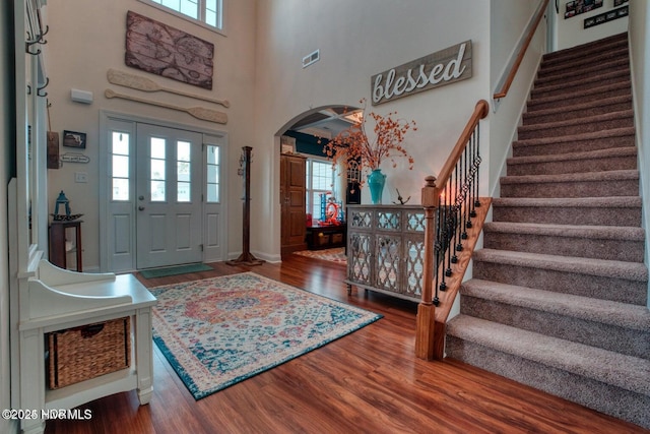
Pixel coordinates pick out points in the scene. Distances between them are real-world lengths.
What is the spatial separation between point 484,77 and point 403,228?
1.49 metres

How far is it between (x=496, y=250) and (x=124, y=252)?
4.51 metres

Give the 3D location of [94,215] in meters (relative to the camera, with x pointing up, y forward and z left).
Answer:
(0.01, 3.88, 3.02)

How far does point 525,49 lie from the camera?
115 inches

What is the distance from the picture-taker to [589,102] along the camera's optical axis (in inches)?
117

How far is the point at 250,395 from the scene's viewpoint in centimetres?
151

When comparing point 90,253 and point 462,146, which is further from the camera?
point 90,253

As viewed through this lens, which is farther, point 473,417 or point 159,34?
point 159,34

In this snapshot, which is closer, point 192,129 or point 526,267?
point 526,267

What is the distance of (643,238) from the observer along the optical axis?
5.82 feet

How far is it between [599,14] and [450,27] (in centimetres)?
433

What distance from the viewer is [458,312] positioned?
206 centimetres

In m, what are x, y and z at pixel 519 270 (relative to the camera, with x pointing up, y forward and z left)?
(-0.37, 2.04, -1.34)

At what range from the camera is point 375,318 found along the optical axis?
2.51 m

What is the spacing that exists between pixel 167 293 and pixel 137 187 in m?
1.88

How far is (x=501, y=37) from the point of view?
271cm

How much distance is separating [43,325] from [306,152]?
6359 mm

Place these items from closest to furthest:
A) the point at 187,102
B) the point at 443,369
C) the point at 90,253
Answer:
the point at 443,369, the point at 90,253, the point at 187,102

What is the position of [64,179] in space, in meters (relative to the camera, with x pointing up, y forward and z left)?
(0.46, 3.65, 3.22)

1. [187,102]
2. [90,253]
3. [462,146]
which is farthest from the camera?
[187,102]

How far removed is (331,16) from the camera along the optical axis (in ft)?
13.2

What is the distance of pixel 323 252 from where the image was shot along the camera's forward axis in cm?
609

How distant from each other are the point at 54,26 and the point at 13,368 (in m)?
4.28
